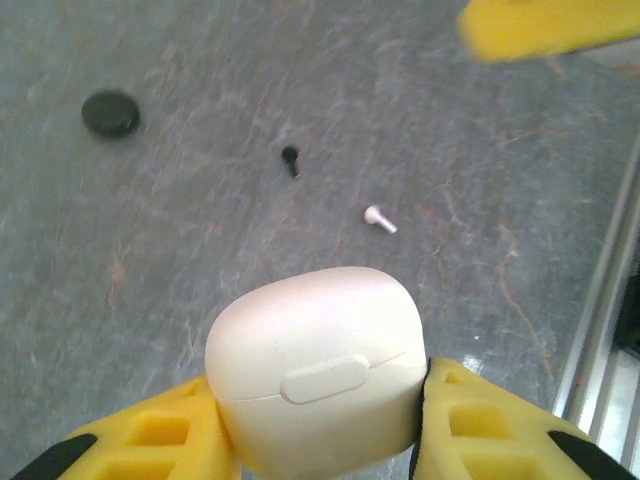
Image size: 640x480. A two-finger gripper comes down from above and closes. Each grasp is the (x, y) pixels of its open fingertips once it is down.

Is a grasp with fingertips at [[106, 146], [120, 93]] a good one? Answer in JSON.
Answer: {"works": true}

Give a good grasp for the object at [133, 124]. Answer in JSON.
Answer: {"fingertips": [[75, 131], [150, 107]]}

